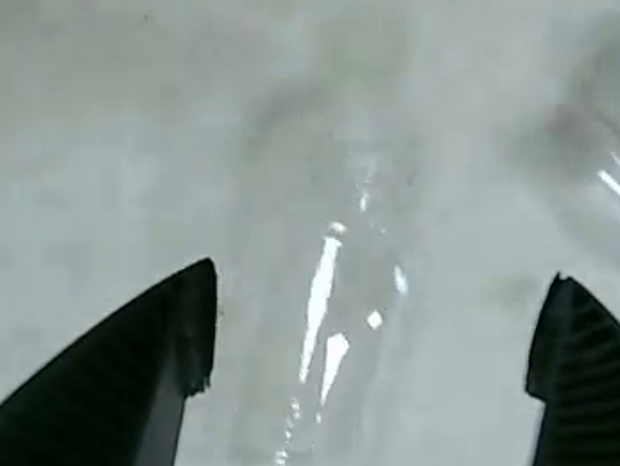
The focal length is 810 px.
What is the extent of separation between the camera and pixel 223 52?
0.167 m

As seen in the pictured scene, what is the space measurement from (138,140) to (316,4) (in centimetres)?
4.8

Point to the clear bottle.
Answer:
(325, 339)

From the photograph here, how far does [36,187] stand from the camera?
17.8 cm

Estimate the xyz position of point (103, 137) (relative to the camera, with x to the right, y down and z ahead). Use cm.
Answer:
(-4.5, -2.1, 17.4)

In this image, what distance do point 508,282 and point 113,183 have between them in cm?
9.3

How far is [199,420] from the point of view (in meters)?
0.207

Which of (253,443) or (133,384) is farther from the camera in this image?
(253,443)

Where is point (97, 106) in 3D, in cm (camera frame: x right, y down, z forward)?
(-4.6, -2.7, 17.2)

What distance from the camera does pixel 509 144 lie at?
6.91 inches

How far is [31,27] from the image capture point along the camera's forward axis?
0.165m

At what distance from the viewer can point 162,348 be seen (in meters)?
0.116

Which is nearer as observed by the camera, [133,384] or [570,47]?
[133,384]

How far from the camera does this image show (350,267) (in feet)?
0.619

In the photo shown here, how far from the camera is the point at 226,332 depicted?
0.644ft

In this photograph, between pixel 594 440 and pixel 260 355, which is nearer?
pixel 594 440

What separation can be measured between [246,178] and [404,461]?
87 mm

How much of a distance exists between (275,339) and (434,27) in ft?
0.271
